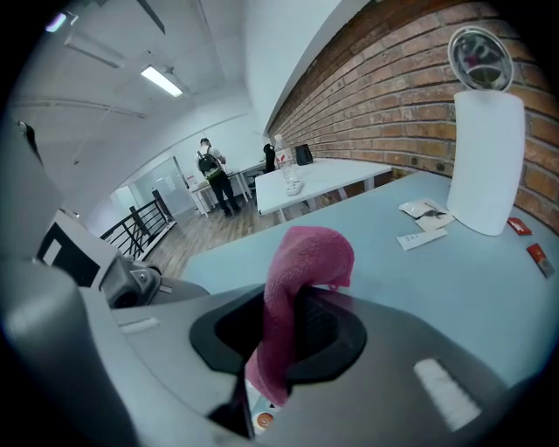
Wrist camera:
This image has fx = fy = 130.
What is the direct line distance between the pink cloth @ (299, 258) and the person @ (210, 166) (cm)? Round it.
236cm
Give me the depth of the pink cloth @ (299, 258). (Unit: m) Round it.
0.09m
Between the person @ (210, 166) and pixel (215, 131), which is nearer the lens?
The person @ (210, 166)
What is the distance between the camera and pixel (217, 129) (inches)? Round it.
108in
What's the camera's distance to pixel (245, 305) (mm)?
69mm
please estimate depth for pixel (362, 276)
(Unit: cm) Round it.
14cm
